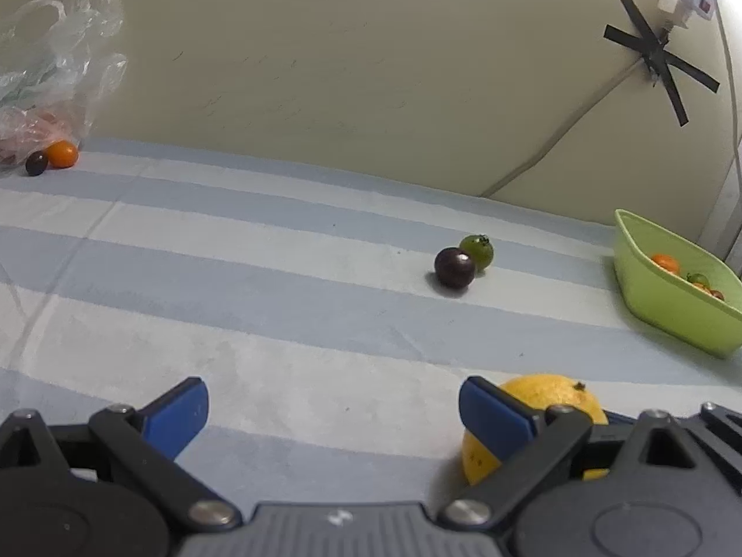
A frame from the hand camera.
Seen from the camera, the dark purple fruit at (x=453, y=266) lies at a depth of 29 centimetres.
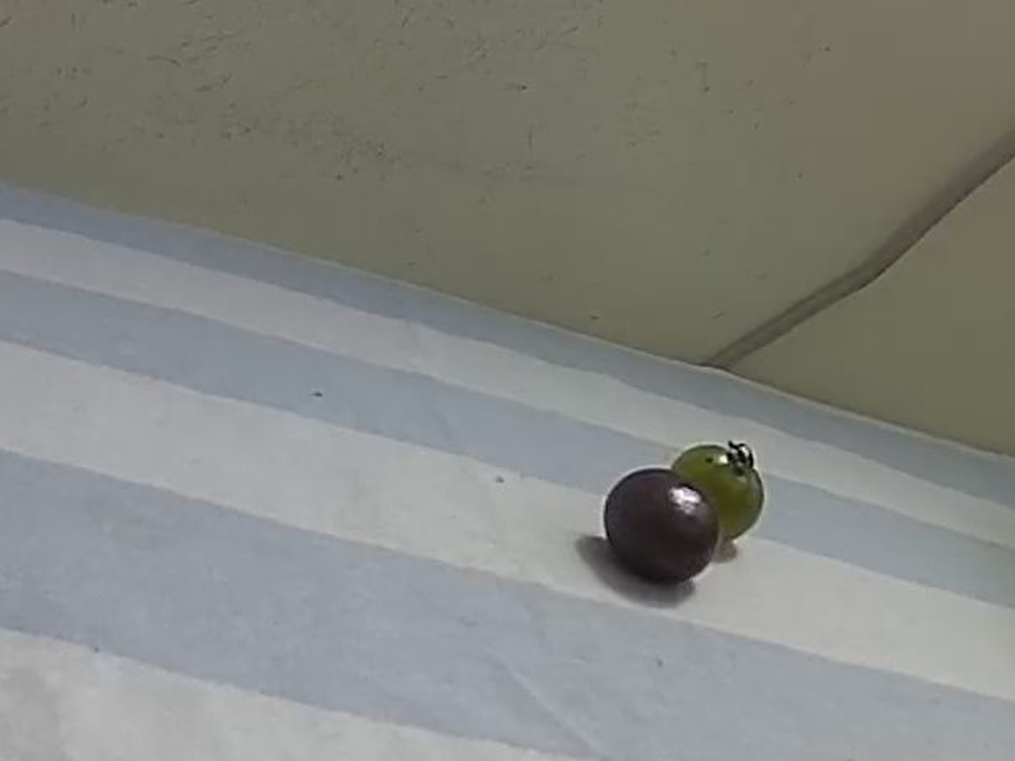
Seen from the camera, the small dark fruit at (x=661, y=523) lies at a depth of 30 centimetres.
